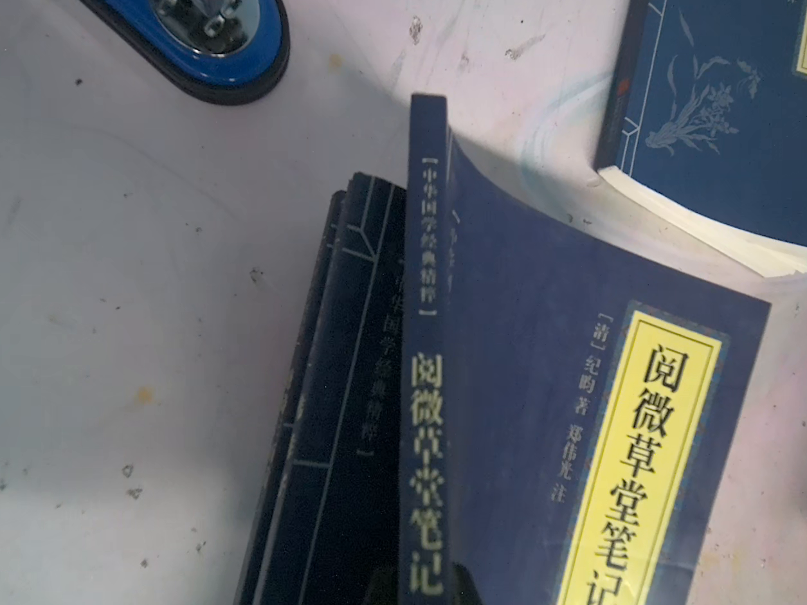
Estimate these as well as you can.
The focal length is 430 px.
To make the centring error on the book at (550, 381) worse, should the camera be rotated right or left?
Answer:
left
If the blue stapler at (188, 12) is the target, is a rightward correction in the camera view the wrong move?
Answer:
yes
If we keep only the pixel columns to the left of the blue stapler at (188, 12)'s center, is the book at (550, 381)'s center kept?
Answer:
no
